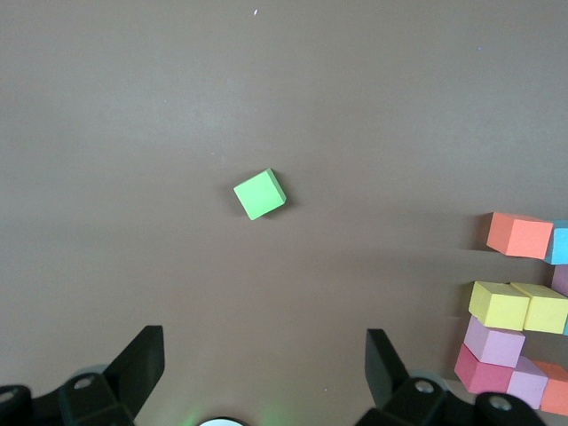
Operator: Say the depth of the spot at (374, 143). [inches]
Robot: 22.7 in
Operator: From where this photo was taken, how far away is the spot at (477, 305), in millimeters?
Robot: 590 mm
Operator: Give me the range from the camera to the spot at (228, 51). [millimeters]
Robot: 562 mm
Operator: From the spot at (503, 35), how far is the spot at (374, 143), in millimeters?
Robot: 256 mm
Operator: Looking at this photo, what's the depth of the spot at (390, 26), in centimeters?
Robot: 54.2 cm
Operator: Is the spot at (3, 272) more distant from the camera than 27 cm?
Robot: yes
